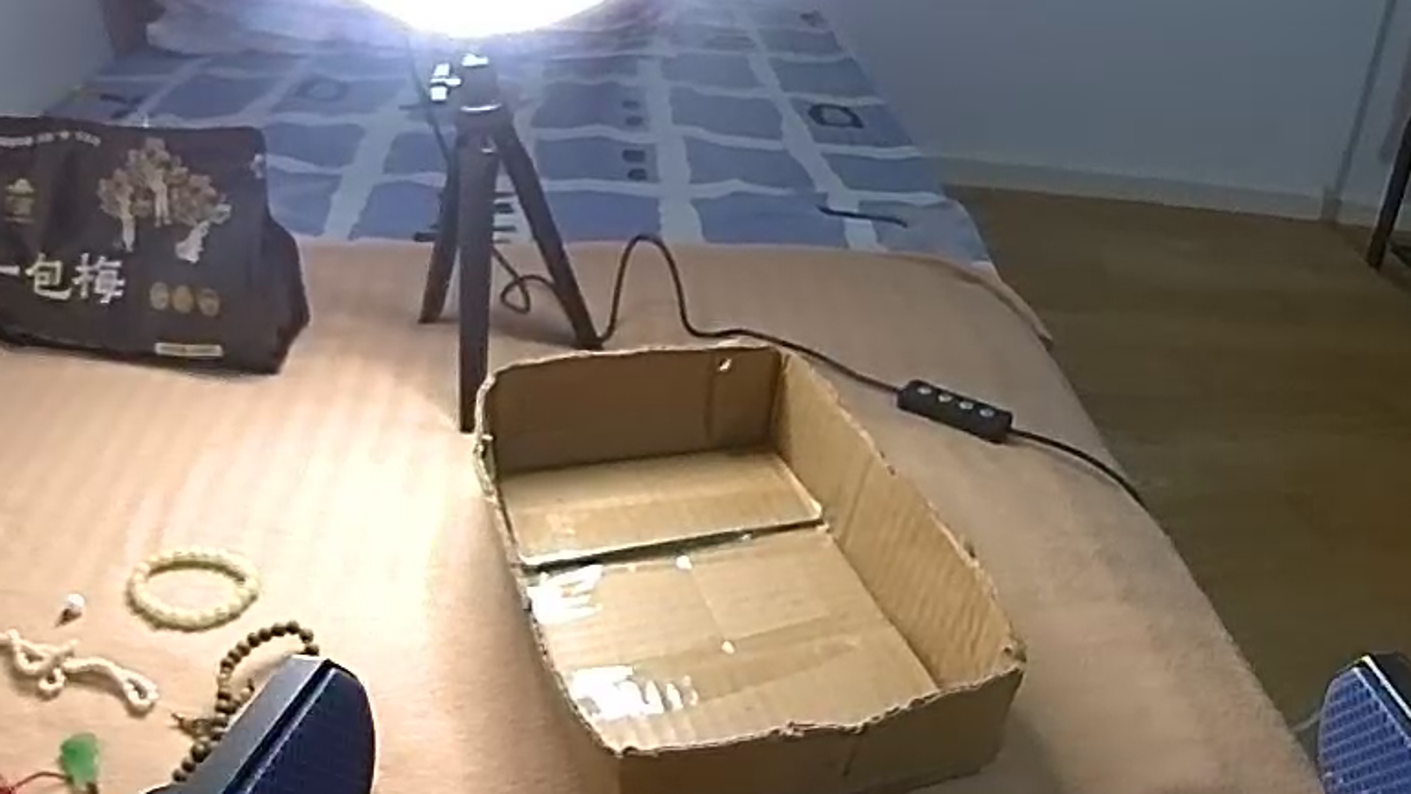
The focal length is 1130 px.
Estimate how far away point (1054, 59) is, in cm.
195.6
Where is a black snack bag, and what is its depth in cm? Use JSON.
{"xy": [101, 237], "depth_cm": 57.8}
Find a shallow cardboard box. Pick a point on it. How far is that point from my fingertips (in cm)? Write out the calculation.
Where the fingertips would meet: pixel (856, 646), depth ≈ 12.9 cm
Shallow cardboard box: pixel (763, 626), depth ≈ 48.8 cm
Ahead = object depth − fingertip depth = 48.8 − 12.9 = 35.9 cm
Right of the fingertips ≈ -3.8 cm
Down from the fingertips ≈ 9.2 cm
Distance = √(ahead² + right² + down²) = √(35.9² + (-3.8)² + 9.2²) = 37.3 cm
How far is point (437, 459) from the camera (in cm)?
56.8
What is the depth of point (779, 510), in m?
0.56
